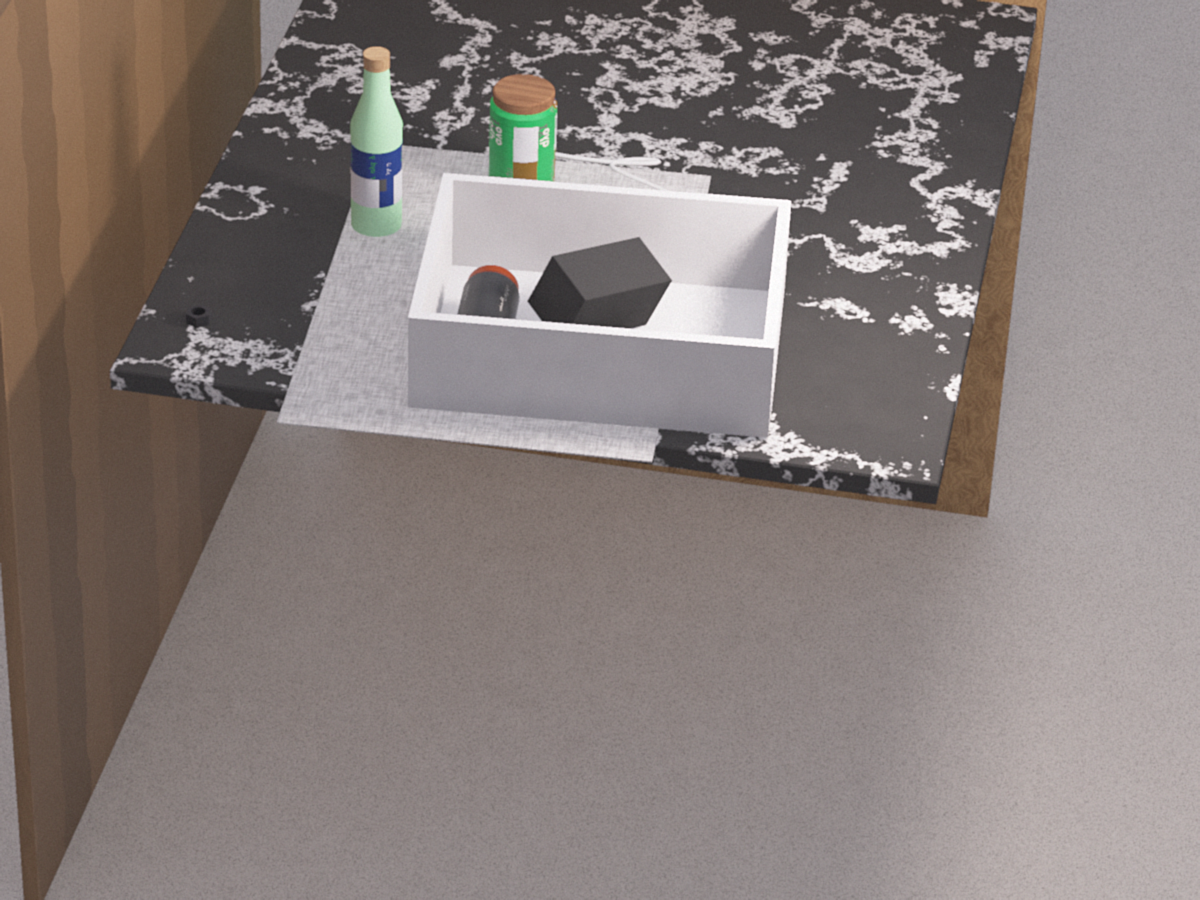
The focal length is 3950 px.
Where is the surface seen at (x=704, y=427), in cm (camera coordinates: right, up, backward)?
(11.5, 2.5, -434.9)

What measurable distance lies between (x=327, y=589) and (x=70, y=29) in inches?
46.54

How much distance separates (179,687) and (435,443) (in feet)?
2.153

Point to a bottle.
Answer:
(376, 152)

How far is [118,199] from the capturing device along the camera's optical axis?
4.814 m

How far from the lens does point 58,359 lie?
182.99 inches

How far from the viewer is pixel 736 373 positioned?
4303 millimetres

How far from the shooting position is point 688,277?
4580 mm

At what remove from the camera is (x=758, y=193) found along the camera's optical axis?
476.2 cm

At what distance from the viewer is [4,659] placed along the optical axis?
17.405ft

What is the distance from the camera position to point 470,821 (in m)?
5.071

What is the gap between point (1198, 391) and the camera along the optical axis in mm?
5913

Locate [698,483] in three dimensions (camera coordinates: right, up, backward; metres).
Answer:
(0.142, -0.048, -5.682)

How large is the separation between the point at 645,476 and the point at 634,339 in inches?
55.53

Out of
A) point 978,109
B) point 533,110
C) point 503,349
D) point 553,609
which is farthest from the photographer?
point 553,609

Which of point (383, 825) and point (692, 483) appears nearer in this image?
point (383, 825)

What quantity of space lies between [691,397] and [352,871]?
38.40 inches

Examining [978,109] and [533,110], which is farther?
[978,109]
